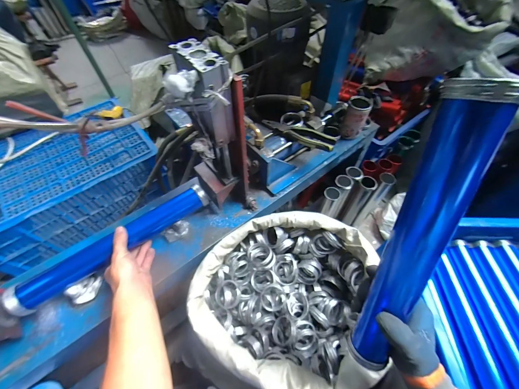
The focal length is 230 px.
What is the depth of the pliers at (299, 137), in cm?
58.8
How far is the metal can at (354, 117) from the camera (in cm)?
70.0
